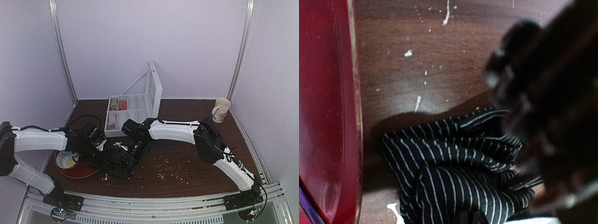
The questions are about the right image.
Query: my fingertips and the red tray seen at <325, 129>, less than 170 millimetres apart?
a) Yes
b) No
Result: a
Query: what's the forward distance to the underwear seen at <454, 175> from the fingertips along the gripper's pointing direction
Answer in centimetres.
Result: 1.2 centimetres
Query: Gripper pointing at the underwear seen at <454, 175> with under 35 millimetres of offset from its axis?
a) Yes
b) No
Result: a
